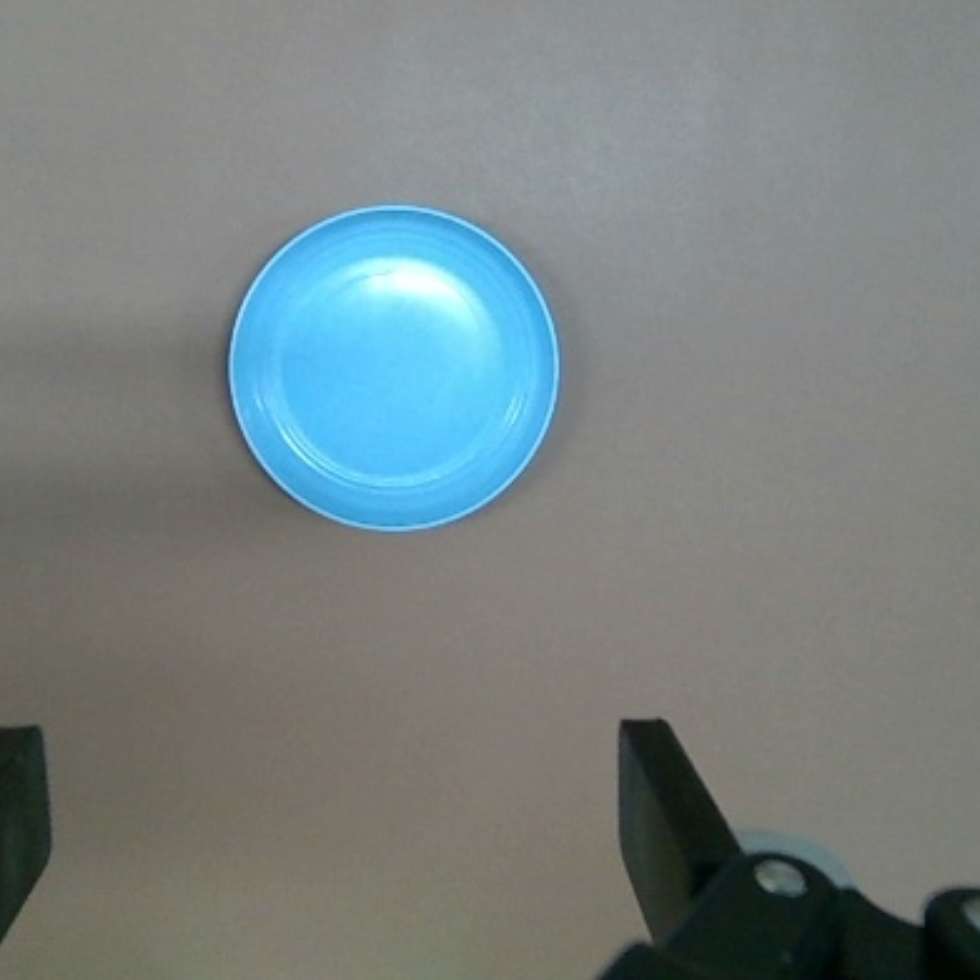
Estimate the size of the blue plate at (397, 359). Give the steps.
Actual size ≈ 19.6 cm
Opposite edges: (231, 368), (557, 368)
Size in the image = 557 − 231 = 326 px
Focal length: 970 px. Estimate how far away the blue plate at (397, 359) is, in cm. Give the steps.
Distance from the camera = focal length × actual size ÷ size in the image = 970 × 19.6 ÷ 326 = 58.3 cm
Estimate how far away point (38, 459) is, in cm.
60.9
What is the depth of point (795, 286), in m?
0.60
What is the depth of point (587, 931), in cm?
66.8
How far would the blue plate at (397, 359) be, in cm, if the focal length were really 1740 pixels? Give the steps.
Distance from the camera = focal length × actual size ÷ size in the image = 1740 × 19.6 ÷ 326 = 104.6 cm
